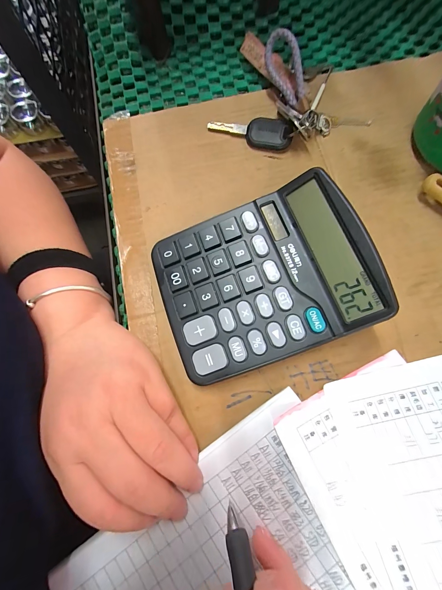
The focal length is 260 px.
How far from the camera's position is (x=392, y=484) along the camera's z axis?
15.6 centimetres

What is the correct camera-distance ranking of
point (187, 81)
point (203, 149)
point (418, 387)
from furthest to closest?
point (187, 81) > point (203, 149) > point (418, 387)

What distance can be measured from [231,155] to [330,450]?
0.248 meters

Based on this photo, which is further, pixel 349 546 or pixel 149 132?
pixel 149 132

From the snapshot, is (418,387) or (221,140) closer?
(418,387)

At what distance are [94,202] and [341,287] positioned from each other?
0.931 meters

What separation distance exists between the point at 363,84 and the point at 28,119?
0.853 meters

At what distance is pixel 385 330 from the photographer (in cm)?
20.0

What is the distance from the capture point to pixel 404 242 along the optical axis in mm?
217

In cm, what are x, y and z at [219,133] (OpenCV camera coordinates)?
(-0.2, -15.4, 25.1)

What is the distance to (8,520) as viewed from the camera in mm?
123

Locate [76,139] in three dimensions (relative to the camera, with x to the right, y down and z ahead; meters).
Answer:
(-0.387, -0.417, 0.708)

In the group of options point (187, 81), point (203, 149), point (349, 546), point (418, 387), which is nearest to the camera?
point (349, 546)

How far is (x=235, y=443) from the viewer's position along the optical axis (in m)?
0.173

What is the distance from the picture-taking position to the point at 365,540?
149 millimetres

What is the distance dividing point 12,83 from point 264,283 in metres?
0.981

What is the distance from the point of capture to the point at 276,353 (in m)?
0.179

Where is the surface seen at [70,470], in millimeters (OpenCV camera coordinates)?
(-76, 89, 134)

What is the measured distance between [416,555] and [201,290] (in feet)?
0.636

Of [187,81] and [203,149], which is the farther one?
[187,81]

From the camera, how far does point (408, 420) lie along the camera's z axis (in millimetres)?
167

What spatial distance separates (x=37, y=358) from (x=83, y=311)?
1.72 inches

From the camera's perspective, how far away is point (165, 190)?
9.36 inches
